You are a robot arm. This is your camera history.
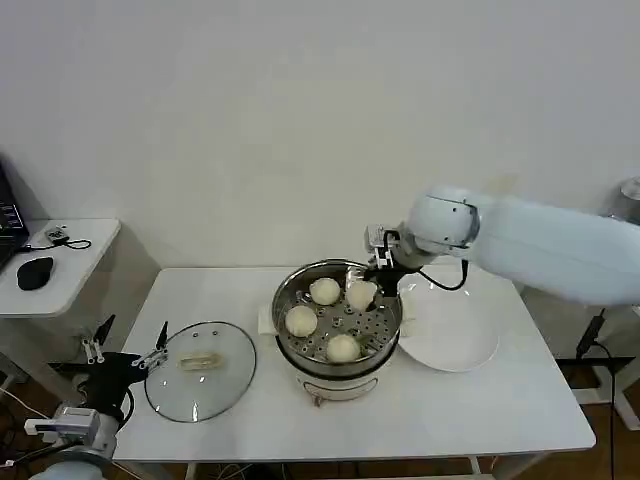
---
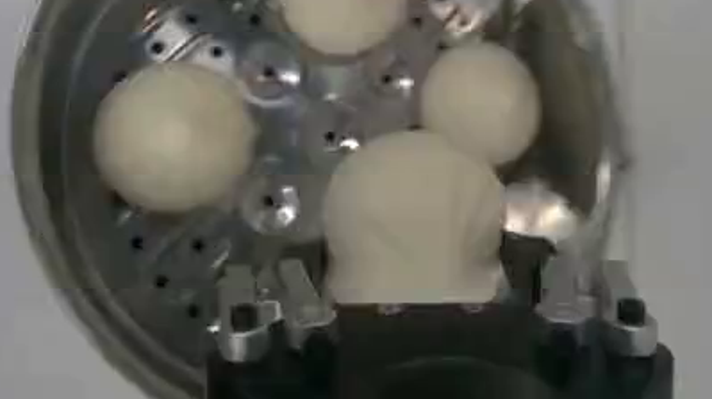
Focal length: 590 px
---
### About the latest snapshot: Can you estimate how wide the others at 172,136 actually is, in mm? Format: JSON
{"estimate_mm": 75}

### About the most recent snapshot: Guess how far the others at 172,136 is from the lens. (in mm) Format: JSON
{"estimate_mm": 268}

